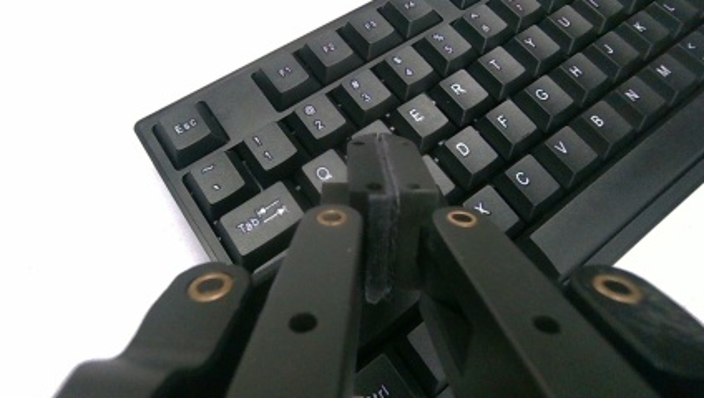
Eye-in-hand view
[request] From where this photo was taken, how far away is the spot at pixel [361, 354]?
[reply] roughly 9.6 centimeters
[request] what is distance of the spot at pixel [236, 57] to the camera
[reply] roughly 15.1 centimeters
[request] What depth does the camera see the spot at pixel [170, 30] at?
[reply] roughly 15.5 centimeters
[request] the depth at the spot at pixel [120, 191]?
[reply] roughly 12.8 centimeters
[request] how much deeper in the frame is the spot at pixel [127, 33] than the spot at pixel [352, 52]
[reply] roughly 2.6 centimeters
